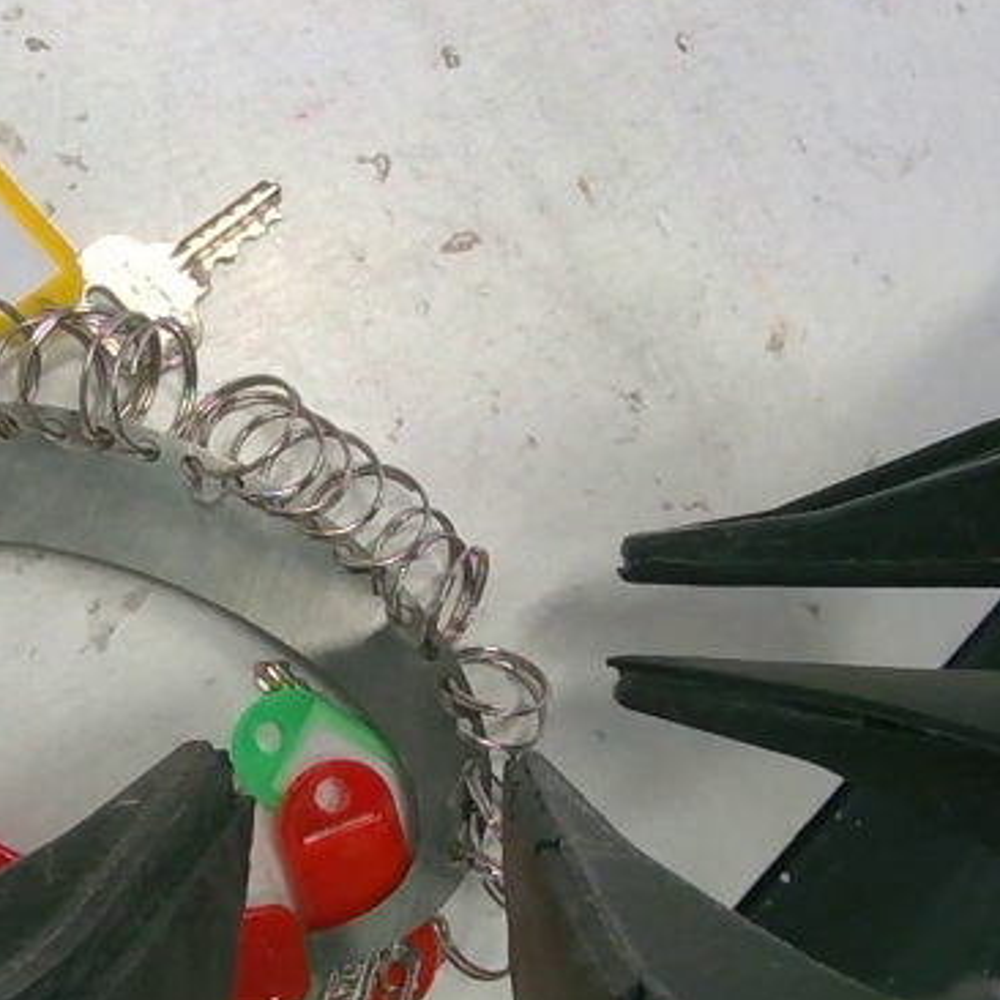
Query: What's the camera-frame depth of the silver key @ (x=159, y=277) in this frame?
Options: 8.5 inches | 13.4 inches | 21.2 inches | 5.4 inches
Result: 8.5 inches
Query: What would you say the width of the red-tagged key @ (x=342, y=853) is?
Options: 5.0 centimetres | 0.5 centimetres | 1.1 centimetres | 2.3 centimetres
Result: 2.3 centimetres
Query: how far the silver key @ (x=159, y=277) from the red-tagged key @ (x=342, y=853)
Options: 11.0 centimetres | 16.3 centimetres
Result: 11.0 centimetres
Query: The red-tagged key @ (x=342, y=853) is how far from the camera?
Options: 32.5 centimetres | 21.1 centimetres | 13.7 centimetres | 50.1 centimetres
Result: 21.1 centimetres
